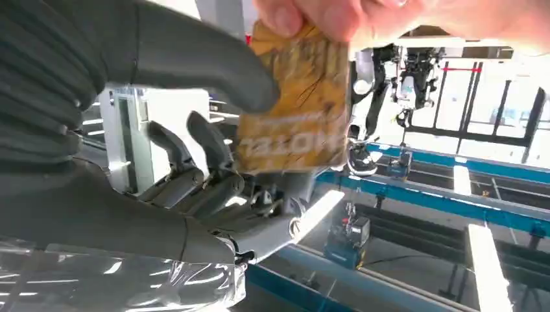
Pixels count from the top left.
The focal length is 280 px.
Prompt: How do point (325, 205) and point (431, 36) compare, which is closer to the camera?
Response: point (431, 36)

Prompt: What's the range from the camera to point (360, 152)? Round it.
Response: roughly 6 ft

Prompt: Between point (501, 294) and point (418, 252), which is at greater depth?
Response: point (418, 252)

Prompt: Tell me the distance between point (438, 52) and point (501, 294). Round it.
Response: roughly 9 ft

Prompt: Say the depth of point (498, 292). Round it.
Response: roughly 7 ft

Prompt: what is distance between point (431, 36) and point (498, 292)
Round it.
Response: roughly 6 ft

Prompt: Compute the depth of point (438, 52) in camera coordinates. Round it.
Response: roughly 11 ft

